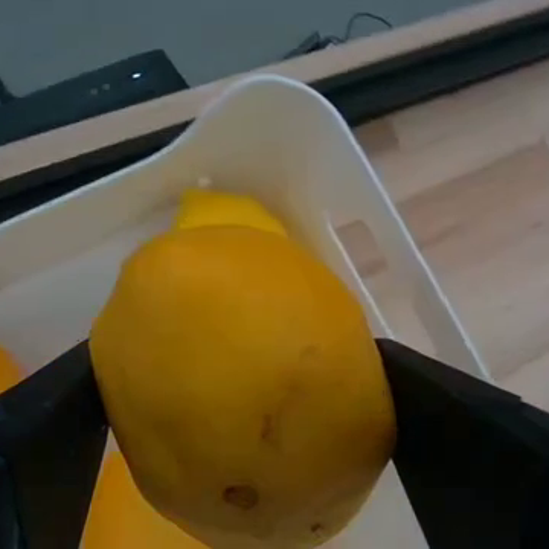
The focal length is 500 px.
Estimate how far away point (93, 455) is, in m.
0.09
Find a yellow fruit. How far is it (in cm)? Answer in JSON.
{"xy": [240, 372], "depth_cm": 7.6}
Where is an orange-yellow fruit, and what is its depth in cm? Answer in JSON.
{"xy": [125, 523], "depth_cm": 14.2}
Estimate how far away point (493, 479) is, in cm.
6.9
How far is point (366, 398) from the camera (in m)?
0.08
